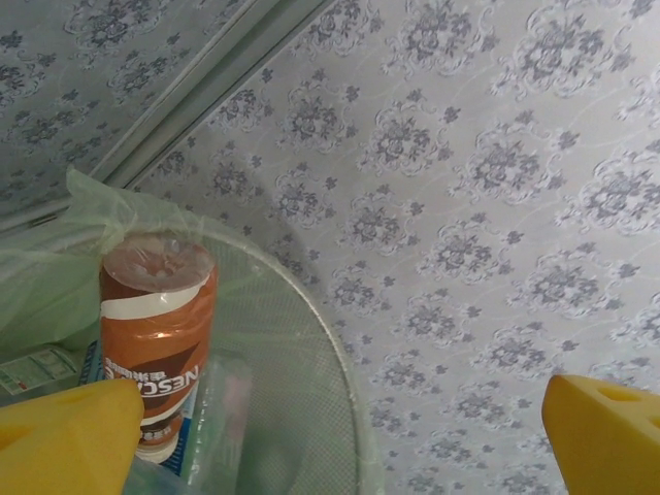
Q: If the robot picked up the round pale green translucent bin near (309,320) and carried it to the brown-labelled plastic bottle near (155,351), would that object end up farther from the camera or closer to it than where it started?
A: closer
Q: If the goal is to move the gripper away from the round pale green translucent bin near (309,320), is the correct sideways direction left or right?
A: right
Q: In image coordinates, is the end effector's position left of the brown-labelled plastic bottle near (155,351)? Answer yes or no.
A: no
